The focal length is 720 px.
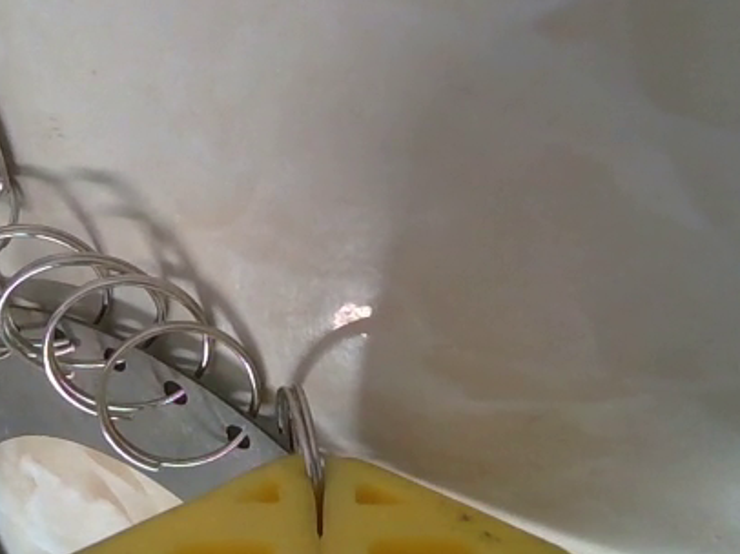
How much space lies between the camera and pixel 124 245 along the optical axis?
4.02 inches

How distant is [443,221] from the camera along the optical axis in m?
0.080

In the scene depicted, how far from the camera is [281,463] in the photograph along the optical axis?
0.287 ft

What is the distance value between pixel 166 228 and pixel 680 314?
64 millimetres

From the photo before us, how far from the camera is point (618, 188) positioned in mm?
71

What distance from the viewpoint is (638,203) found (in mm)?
71

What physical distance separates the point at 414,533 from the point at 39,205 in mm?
73

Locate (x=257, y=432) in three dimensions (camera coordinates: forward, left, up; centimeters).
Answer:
(10.4, 1.6, -2.2)

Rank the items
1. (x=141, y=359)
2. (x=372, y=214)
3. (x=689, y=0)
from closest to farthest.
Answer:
(x=689, y=0)
(x=372, y=214)
(x=141, y=359)

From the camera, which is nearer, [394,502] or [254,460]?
[394,502]

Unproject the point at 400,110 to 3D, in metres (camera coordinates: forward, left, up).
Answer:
(0.076, -0.003, 0.018)

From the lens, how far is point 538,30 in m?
0.067

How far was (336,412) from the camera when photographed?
10.0cm

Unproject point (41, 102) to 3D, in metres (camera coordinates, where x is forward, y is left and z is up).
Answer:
(0.096, 0.046, 0.024)

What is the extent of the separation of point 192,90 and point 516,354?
0.050 metres

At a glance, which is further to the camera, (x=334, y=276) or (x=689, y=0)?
(x=334, y=276)

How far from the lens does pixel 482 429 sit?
0.300 ft

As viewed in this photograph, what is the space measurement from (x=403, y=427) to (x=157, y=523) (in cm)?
3.5

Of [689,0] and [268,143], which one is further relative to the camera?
[268,143]

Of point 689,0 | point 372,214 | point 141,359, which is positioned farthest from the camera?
point 141,359

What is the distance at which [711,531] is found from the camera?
8.5cm

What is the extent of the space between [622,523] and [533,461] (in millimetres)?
12

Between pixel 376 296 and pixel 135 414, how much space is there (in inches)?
1.88
